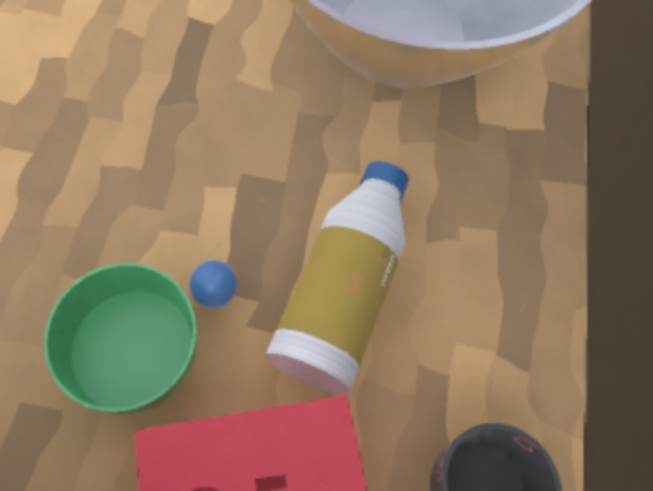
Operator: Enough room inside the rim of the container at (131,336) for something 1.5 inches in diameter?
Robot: Yep.
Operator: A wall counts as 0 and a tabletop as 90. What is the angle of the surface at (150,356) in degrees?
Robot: 90
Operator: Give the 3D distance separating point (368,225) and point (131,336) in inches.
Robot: 6.5
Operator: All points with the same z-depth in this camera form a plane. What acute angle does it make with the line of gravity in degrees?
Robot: 67
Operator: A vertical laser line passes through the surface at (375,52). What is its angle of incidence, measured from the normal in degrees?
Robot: 71
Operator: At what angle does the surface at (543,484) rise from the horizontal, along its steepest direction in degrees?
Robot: 86
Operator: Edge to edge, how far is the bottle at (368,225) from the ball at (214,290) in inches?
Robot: 1.4
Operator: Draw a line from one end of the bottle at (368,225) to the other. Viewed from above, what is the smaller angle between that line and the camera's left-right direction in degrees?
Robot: 69
